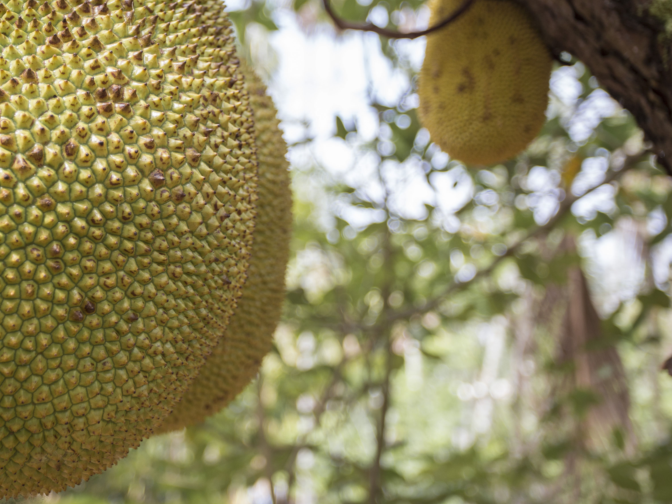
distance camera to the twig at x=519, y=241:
1.10 meters
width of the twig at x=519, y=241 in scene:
0.01 meters
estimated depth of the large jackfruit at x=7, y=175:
0.49 meters
